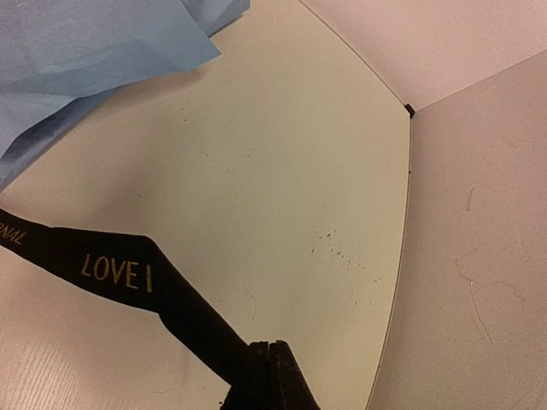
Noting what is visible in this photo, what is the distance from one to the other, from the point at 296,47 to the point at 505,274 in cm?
44.7

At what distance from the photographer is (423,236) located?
436 millimetres

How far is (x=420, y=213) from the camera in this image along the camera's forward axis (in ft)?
1.525

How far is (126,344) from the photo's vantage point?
0.638 feet

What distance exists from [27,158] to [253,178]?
0.705 ft

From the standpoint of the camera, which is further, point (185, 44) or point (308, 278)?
point (308, 278)

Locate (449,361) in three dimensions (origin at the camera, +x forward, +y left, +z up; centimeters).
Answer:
(29.1, -23.3, -20.0)

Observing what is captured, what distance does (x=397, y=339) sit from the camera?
364mm

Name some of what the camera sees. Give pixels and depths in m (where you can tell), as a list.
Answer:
- paper (85, 51): 0.178 m
- ribbon (120, 269)

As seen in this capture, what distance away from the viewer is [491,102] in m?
0.443

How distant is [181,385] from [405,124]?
1.983ft

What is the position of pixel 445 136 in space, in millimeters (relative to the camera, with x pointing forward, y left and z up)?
(514, -363, 141)

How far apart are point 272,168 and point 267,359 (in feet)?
0.841

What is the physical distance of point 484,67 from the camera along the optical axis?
0.464 m

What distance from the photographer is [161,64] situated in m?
0.212

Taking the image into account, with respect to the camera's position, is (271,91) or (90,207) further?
(271,91)

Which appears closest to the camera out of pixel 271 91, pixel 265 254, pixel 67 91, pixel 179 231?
pixel 67 91

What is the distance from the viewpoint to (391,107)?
548mm
